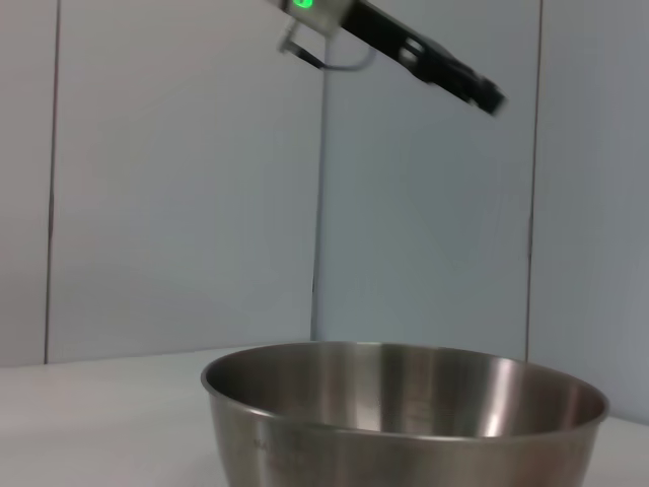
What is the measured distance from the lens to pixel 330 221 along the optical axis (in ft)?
3.228

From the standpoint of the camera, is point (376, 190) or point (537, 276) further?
point (376, 190)

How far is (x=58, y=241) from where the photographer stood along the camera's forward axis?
75.8 centimetres

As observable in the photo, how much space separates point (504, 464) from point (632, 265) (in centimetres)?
43.8

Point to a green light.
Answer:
(303,2)

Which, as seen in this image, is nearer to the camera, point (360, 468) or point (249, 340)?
point (360, 468)

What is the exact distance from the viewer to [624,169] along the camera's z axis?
2.064 ft

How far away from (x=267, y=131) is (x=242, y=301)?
0.258 metres

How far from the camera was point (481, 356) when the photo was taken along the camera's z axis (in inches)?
16.88

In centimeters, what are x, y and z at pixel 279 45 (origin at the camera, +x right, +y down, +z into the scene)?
(-7.7, -29.7, 91.7)

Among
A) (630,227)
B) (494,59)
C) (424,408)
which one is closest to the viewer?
(424,408)

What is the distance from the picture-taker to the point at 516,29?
72.7 centimetres

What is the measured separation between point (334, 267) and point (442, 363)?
0.543 metres

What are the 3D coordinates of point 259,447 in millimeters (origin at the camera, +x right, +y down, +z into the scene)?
(-32, 90, 274)

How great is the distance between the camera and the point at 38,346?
75.7 cm

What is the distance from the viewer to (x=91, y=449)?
18.41 inches

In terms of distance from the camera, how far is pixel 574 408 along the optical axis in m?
0.356

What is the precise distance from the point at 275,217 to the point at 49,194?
320 millimetres
